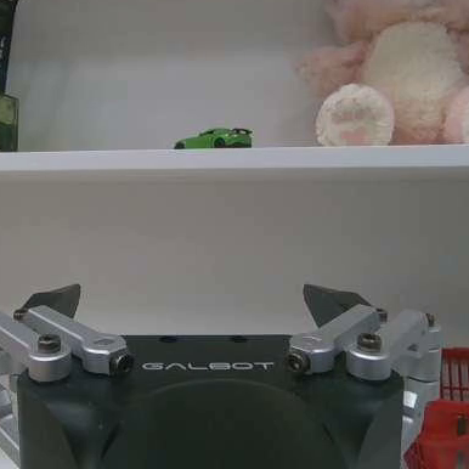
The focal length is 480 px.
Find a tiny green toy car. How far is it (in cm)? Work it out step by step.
Location: (219, 137)
Edges: (183, 138), (250, 137)
Span in pixels = √((250 − 183)² + (138 − 137)²) = 67 px
Actual span ≈ 6.7 cm
Depth = focal length × actual span ÷ span in pixels = 480 × 6.7 ÷ 67 = 48.0 cm
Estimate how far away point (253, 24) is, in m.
0.656
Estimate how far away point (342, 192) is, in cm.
62.9
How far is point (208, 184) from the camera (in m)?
0.661
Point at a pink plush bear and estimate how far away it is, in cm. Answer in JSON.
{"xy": [418, 73], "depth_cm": 48.5}
